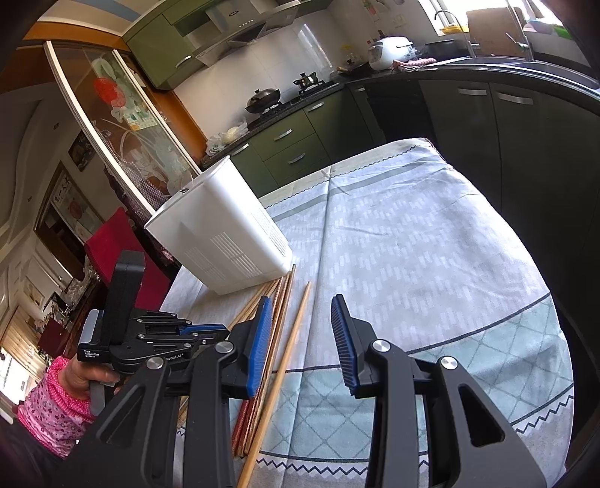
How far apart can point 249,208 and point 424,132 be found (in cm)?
108.6

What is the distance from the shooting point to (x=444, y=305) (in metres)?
0.161

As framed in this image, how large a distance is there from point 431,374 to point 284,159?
5.908 feet

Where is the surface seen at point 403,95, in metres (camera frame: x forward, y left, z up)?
(0.865, -0.515, 0.746)

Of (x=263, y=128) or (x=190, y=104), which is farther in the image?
(x=190, y=104)

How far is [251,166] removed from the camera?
1.696m

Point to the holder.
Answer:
[221, 233]

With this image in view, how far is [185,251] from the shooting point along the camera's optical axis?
277 mm

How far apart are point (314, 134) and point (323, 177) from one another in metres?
1.363

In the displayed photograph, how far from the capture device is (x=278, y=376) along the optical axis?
19.2 cm

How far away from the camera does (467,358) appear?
0.121 metres

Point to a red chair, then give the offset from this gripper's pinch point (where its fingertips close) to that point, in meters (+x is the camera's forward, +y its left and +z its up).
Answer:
(112, 240), offset (0.741, 0.919, 0.074)

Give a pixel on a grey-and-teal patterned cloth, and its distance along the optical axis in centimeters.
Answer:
(412,233), 23.5 centimeters

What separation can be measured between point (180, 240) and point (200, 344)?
12.9cm

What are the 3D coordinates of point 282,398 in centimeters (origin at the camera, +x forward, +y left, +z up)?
(17.6, 1.4, -13.6)

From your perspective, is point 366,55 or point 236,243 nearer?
point 236,243

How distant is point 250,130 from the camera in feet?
5.365

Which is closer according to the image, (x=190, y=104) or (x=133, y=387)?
(x=133, y=387)

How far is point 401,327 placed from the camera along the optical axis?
17.2cm

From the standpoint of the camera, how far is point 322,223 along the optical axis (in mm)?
340

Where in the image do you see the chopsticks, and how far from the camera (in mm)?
(293, 338), 219 mm
